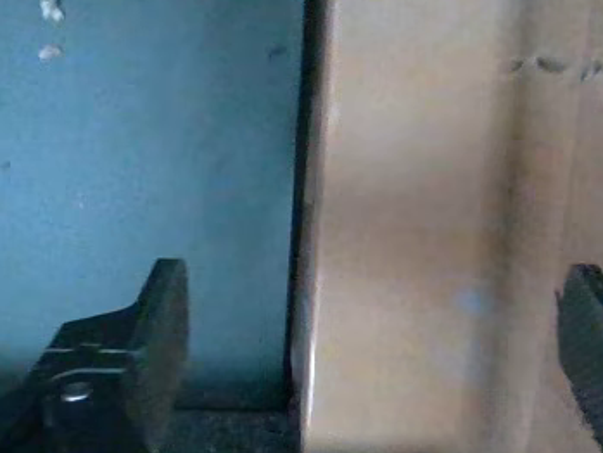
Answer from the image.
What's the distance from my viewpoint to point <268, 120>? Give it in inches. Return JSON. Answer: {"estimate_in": 11.8}
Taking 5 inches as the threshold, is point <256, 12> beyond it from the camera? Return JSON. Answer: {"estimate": true}
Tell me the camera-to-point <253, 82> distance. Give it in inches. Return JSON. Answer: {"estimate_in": 11.6}
